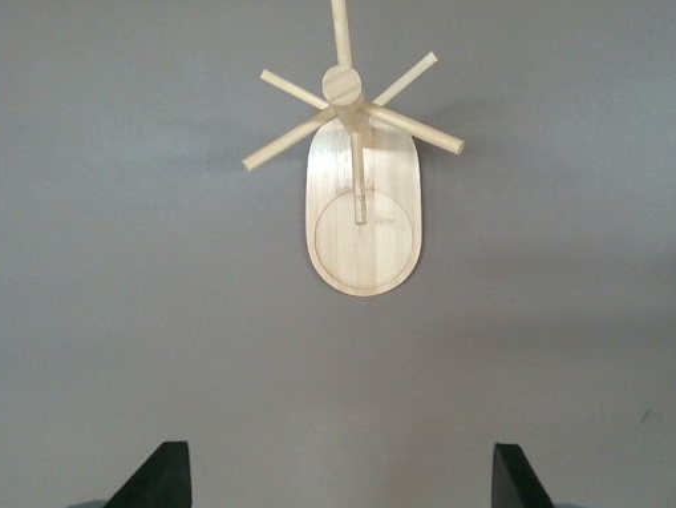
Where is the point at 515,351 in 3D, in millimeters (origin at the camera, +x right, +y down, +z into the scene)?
(222, 122, 624)

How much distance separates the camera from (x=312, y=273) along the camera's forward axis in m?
0.638

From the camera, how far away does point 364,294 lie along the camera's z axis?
0.625 metres

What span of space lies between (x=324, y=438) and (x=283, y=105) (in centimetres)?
41.8

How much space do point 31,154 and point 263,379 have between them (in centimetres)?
39.4

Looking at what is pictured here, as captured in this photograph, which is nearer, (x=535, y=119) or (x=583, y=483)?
(x=535, y=119)

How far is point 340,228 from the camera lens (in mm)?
618

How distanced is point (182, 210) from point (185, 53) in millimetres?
183

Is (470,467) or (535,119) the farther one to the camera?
(470,467)

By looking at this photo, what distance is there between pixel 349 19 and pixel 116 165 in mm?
329

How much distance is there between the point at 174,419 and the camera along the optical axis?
0.677m

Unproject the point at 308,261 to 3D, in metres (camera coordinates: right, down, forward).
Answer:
(-0.035, 0.010, 0.637)

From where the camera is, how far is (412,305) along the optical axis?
630 mm

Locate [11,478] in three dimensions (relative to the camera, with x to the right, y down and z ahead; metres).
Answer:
(-0.442, 0.304, 0.709)

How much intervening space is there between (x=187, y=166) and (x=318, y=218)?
0.559ft

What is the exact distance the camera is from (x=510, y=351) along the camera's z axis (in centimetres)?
62.4

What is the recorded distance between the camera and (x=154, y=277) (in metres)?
0.658

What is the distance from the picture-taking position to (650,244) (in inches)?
23.40

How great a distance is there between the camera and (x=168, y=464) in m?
0.136

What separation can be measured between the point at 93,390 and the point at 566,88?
69.7 cm
